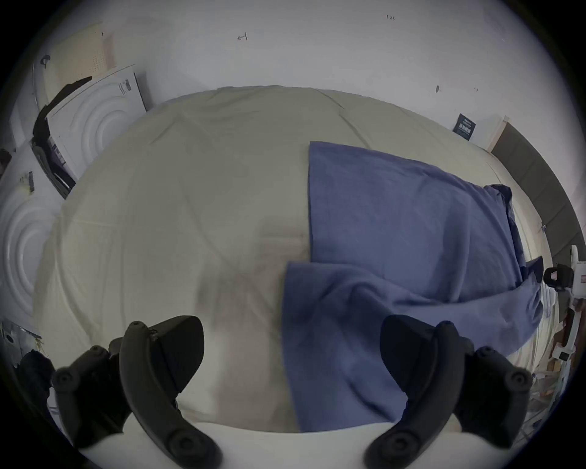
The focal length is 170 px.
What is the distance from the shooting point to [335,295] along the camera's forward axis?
131mm

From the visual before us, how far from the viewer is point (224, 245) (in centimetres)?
15.3

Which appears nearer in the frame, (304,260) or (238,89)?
(304,260)

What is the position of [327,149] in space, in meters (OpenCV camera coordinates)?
(0.052, -0.130, 0.239)

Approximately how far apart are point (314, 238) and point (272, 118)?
28.3 centimetres

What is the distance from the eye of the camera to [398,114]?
1.438 ft

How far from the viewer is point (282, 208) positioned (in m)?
0.177

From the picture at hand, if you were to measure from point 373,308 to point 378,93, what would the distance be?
0.955m

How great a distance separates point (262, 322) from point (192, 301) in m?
0.063

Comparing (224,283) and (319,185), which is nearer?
(224,283)

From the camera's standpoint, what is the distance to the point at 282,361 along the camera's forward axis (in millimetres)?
106

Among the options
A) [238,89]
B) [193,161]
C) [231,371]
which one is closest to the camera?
[231,371]

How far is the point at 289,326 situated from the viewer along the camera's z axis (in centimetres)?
12.0

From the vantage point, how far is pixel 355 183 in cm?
20.2

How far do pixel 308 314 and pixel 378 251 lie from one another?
0.295ft

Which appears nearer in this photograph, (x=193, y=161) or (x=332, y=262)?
(x=332, y=262)

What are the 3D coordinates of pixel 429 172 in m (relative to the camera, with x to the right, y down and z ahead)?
(0.233, -0.108, 0.224)

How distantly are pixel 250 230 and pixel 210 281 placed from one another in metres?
0.060

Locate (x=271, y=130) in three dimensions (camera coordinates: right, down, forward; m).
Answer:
(-0.039, -0.183, 0.268)

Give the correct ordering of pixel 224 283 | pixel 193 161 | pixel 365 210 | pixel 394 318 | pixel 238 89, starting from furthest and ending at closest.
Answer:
pixel 238 89 → pixel 193 161 → pixel 365 210 → pixel 224 283 → pixel 394 318

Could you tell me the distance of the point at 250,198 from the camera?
0.183 m

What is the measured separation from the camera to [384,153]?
248 mm

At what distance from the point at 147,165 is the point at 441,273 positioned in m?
0.461
